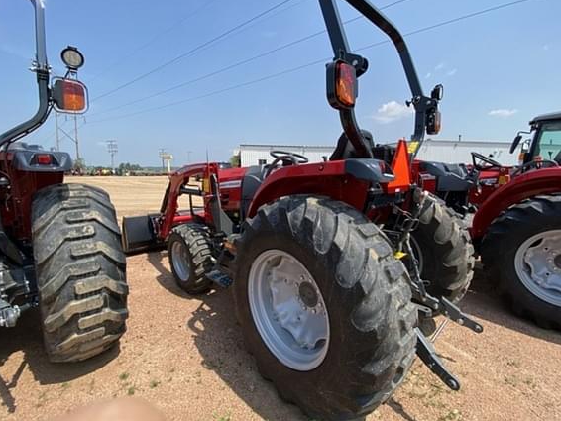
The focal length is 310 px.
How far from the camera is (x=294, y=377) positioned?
1.84 meters

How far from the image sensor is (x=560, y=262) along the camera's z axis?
9.63 feet

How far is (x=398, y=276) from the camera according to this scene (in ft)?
5.16

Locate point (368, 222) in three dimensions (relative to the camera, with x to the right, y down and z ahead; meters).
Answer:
(0.48, 0.06, 1.70)

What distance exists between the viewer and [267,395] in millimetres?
2017

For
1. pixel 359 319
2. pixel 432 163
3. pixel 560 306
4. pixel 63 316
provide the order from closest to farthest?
1. pixel 359 319
2. pixel 63 316
3. pixel 560 306
4. pixel 432 163

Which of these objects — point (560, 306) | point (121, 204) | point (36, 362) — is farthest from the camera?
point (121, 204)

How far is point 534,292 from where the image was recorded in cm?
294

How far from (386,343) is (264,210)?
39.0 inches

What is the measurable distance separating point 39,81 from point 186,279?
2.22 metres

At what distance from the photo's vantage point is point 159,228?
4.89m

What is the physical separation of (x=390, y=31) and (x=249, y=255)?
2.20m

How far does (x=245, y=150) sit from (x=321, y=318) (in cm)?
2904

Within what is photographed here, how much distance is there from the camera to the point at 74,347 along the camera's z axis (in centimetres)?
201

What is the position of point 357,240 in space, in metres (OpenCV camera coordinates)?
(0.39, 0.15, 1.58)

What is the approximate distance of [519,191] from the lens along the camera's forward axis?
334cm

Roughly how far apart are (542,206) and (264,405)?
9.93 ft

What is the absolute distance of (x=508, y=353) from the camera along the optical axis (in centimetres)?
248

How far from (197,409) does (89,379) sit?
80cm

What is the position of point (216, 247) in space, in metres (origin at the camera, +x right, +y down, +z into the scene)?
(-0.70, 0.40, 3.51)

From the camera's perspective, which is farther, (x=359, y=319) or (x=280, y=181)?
(x=280, y=181)

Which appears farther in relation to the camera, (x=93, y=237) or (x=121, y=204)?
(x=121, y=204)

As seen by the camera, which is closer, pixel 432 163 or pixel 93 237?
pixel 93 237
